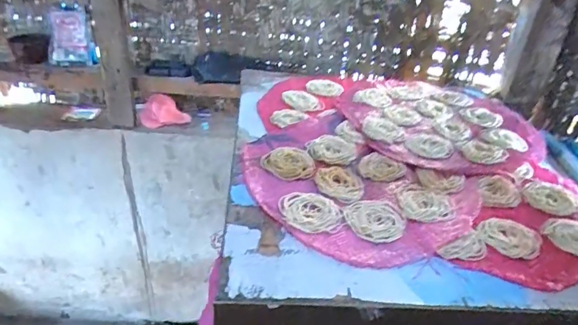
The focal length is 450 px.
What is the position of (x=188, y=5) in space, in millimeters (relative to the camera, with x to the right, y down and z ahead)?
(-242, -379, 1076)

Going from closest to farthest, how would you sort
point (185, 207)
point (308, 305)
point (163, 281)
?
point (308, 305), point (185, 207), point (163, 281)

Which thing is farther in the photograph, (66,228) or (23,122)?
(66,228)

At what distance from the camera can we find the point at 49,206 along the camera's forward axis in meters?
1.245

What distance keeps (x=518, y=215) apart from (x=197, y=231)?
3.010 ft

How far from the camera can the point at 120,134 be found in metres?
1.122

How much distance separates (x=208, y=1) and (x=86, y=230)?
2.437 ft

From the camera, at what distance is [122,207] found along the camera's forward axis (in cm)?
125.3

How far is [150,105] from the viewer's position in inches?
46.69

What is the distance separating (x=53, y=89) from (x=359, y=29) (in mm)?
821

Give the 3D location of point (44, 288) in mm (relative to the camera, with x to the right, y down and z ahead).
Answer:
(-781, 402, 1430)

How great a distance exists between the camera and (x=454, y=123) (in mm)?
808

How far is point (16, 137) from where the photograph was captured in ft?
3.685

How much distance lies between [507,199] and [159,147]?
0.816 metres

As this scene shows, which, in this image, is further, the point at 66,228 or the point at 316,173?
the point at 66,228

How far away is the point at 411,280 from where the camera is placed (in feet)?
1.669

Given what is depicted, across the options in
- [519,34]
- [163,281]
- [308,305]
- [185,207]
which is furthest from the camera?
[163,281]

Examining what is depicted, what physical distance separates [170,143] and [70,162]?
0.271 m

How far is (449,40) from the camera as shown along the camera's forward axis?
1.134 m

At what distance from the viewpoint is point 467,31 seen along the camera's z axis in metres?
1.118

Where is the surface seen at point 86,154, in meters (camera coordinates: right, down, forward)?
(-0.518, -0.019, 1.145)

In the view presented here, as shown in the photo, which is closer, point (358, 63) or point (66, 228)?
point (358, 63)

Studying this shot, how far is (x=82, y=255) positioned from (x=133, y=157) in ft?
1.426
